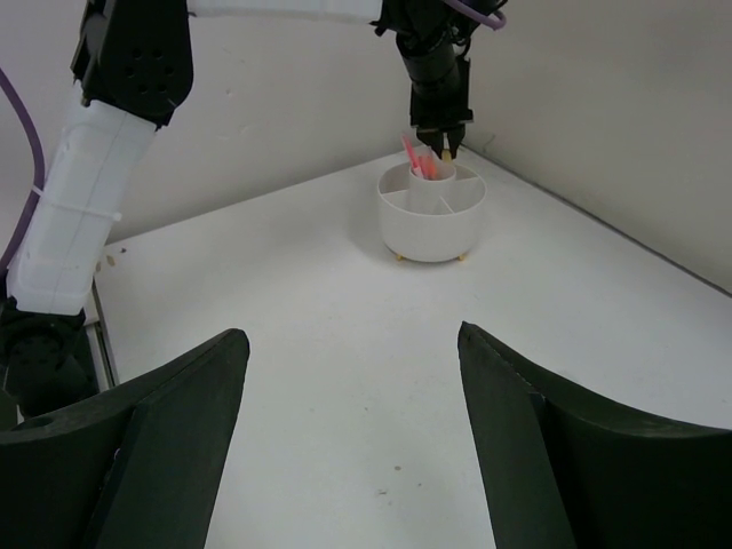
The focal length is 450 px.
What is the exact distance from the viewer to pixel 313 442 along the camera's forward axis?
1.448 feet

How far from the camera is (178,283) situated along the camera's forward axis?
622mm

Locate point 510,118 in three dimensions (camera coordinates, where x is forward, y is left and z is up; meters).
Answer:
(0.824, -0.261, 0.291)

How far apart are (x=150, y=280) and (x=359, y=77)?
0.493 meters

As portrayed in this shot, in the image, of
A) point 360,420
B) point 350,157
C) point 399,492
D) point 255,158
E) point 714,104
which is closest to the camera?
point 399,492

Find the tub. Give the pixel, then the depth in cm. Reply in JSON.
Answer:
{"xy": [434, 235], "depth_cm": 58.5}

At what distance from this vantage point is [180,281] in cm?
62.4

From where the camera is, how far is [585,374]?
492 mm

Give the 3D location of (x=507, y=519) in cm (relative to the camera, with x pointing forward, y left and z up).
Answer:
(9.9, -3.1, -5.3)

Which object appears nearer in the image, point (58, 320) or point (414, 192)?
point (58, 320)

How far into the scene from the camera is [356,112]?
83.5cm

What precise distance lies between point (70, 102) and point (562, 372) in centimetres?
53.4

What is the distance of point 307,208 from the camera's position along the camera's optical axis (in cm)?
75.5

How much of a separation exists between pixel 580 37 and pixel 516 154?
0.762 ft

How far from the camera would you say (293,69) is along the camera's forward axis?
0.727 m

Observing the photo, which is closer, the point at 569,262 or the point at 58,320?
the point at 58,320

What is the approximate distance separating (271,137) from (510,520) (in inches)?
29.99

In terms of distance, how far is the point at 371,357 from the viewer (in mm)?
518
